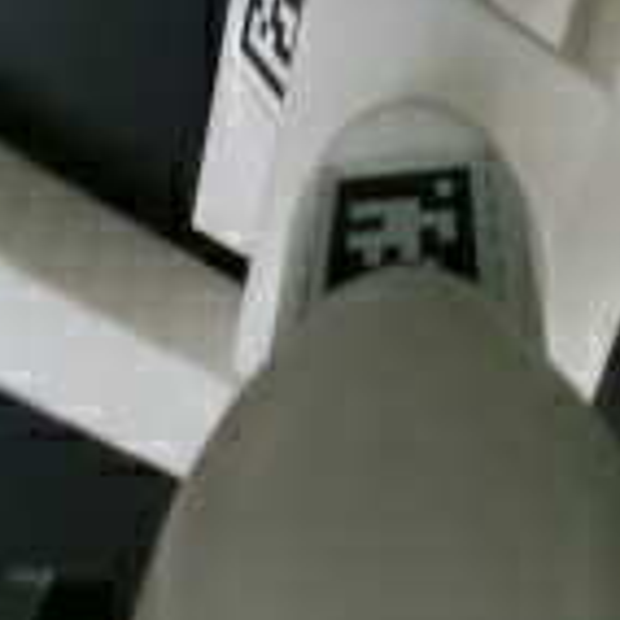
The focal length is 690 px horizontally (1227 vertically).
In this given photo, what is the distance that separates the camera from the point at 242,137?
0.180m

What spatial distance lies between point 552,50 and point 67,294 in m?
0.119

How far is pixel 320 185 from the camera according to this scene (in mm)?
119

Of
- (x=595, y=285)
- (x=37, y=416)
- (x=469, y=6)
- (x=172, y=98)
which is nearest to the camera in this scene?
(x=469, y=6)

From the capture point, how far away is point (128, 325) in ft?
0.582

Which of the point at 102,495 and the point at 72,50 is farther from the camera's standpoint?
the point at 102,495

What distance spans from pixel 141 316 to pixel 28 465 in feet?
0.242

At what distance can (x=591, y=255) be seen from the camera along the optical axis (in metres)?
0.167

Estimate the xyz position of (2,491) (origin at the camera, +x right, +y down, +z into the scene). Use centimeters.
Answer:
(-9.8, 3.2, 23.0)

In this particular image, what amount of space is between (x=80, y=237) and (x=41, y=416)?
5.9 cm

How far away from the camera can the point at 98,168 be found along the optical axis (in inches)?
7.75

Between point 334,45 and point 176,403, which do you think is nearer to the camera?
point 334,45

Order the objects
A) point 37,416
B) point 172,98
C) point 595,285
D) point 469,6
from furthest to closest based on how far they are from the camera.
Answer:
point 37,416 > point 172,98 > point 595,285 > point 469,6

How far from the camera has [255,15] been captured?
172mm

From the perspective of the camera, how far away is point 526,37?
4.72 inches

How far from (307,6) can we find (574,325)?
0.092m

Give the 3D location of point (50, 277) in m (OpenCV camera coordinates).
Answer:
(-0.063, -0.005, 0.174)

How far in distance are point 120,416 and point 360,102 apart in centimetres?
9.1

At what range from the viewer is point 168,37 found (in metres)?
0.185

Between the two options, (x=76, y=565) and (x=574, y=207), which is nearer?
(x=574, y=207)

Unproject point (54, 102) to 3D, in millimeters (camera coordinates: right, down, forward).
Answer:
(-69, -32, 192)

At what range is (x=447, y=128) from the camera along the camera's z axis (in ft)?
0.391

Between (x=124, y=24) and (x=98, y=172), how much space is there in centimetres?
2.6
